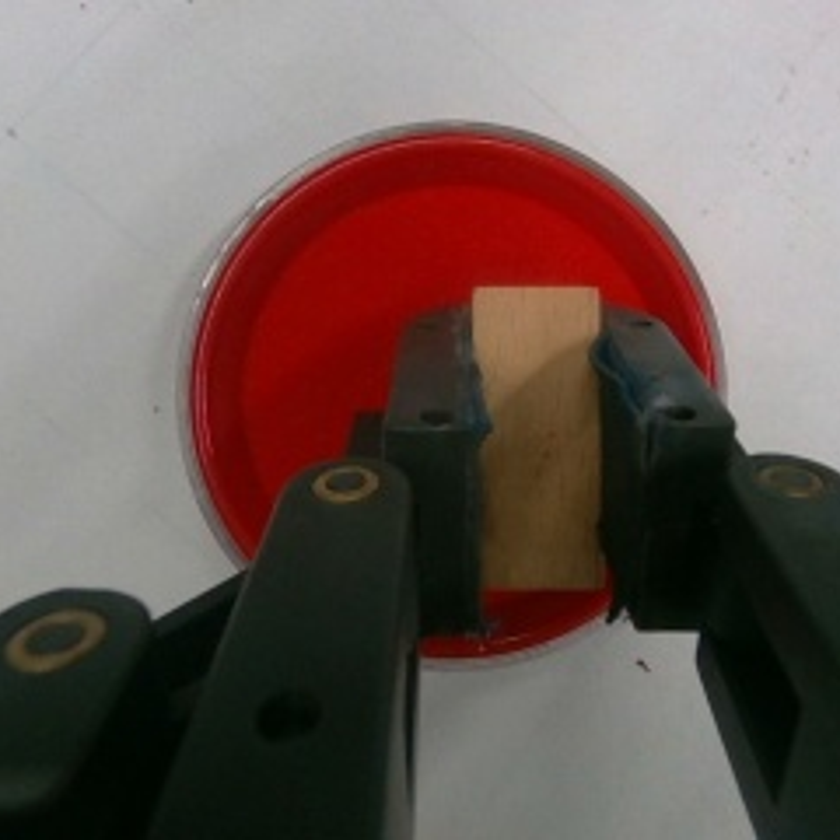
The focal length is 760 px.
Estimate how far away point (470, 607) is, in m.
0.08
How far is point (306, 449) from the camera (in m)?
0.11
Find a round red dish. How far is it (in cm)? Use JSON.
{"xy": [439, 211], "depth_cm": 11.0}
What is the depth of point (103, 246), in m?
0.12
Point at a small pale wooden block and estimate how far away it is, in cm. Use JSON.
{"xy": [533, 323], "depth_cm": 9.5}
